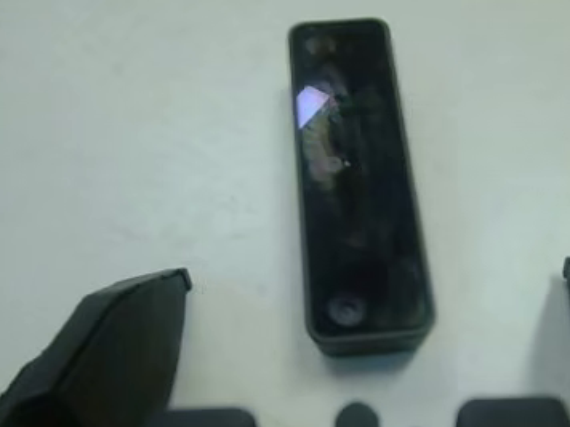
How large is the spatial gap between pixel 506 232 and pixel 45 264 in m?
0.115

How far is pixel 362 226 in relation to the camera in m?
0.104

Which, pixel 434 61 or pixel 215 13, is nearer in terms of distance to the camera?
pixel 434 61

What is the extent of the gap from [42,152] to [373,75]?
0.305ft

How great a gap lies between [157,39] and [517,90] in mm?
110

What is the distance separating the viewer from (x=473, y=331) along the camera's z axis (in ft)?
0.334

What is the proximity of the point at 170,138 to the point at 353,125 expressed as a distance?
0.055 m

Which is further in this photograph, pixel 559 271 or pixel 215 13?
pixel 215 13

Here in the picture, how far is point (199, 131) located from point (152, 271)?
0.141 feet

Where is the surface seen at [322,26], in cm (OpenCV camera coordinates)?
(1.0, -4.8, 13.4)

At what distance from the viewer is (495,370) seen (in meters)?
0.096

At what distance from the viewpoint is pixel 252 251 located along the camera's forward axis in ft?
0.402

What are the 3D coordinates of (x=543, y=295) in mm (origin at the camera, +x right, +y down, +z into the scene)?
(61, 19, 103)

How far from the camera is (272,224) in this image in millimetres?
126

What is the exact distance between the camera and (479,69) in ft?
0.469

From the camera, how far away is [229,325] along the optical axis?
0.113 m

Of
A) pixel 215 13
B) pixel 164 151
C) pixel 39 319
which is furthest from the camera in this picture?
pixel 215 13

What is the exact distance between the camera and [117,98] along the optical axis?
6.11 inches

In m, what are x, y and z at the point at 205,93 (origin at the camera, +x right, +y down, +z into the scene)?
(-0.022, -0.034, 0.152)

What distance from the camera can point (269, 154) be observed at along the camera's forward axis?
13.8cm

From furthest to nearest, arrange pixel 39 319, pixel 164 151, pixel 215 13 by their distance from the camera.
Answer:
pixel 215 13, pixel 164 151, pixel 39 319

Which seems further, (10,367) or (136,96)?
(136,96)

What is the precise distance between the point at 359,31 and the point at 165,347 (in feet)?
0.302
